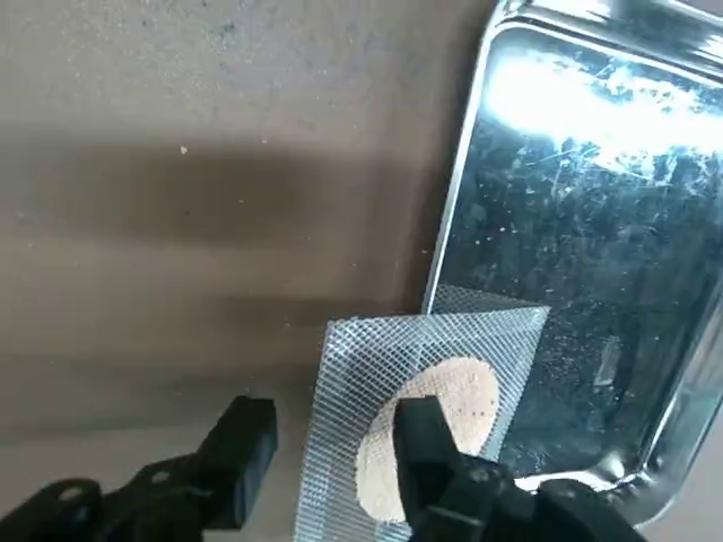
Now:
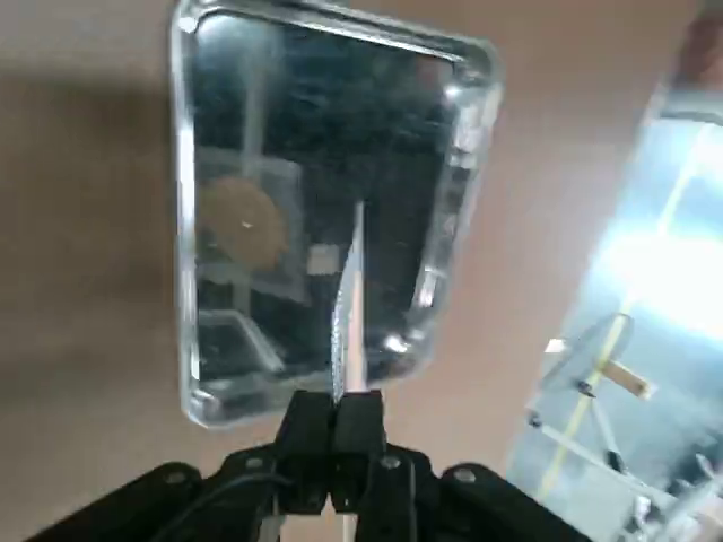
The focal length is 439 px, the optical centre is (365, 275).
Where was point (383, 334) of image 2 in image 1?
[607, 458]
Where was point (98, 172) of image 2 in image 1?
[334, 213]
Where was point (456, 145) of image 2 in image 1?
out of view
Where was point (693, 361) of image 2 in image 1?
out of view
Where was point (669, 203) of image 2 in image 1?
out of view
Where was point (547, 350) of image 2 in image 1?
out of view
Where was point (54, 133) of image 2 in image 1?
[298, 160]
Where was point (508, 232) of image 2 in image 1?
out of view
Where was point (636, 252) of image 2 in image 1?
out of view
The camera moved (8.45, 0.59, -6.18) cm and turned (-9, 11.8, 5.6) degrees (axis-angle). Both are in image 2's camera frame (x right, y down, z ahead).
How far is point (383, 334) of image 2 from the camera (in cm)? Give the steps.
Same point in image 1: (607, 458)
Lens distortion: small
Corrected for the turn = (607, 458) rotated by (9, -11.8, -5.6) degrees = (503, 353)
Parallax in x = 503 - 383 = 120 px
Pixels from centre = 503 - 365 = 138 px
Depth = (focal length × move right - pixels from centre × move ahead) / parallax = (439 × 8.45 - 138 × (-6.18)) / 120 = (3709.55 - (-852.84)) / 120 = 4562.39 / 120 = 38.0 cm
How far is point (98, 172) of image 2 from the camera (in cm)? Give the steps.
Same point in image 1: (334, 213)
Lens distortion: small
Corrected for the turn = (334, 213) rotated by (9, -11.8, -5.6) degrees = (228, 145)
Parallax in x = 228 - 98 = 130 px
Pixels from centre = 228 - 365 = -137 px
Depth = (focal length × move right - pixels from centre × move ahead) / parallax = (439 × 8.45 - (-137) × (-6.18)) / 130 = (3709.55 - 846.66) / 130 = 2862.89 / 130 = 22.0 cm
